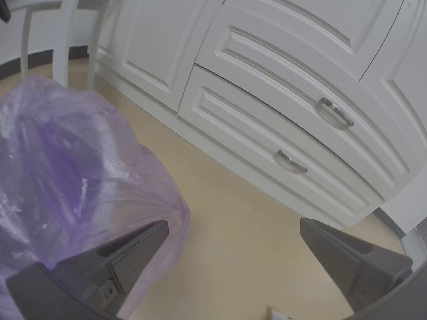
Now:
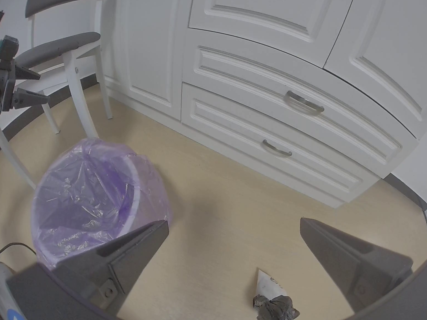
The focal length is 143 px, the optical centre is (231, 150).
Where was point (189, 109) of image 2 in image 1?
[193, 100]
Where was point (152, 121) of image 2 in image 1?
[140, 108]
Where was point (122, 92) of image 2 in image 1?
[113, 68]
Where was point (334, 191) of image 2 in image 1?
[339, 215]
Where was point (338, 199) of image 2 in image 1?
[339, 223]
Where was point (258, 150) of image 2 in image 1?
[268, 161]
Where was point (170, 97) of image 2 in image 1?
[173, 81]
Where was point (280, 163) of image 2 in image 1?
[290, 180]
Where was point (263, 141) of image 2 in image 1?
[278, 152]
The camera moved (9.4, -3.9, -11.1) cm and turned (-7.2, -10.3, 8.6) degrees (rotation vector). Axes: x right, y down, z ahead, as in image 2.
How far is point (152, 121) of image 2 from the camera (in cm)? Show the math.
Match in image 1: (140, 108)
Lens distortion: too large to triangulate
Estimated depth ≈ 67.4 cm
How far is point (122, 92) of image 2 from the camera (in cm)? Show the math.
Match in image 1: (113, 68)
Lens distortion: too large to triangulate
Estimated depth ≈ 64.0 cm
